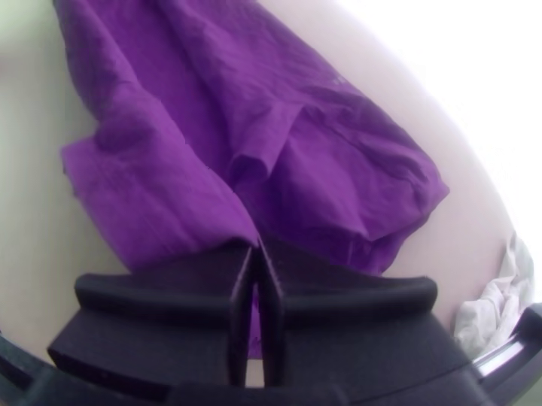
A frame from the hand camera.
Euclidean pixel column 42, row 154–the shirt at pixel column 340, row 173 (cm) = 27.8
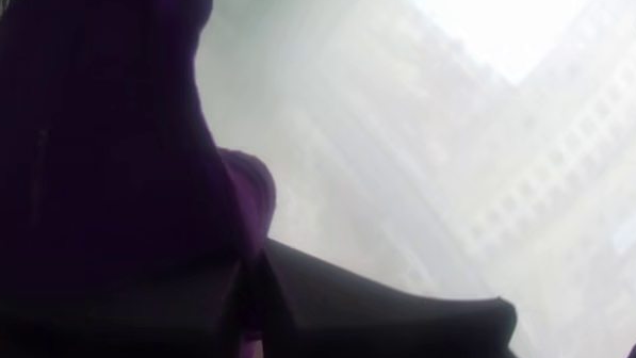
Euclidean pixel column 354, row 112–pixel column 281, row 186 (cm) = 22.2
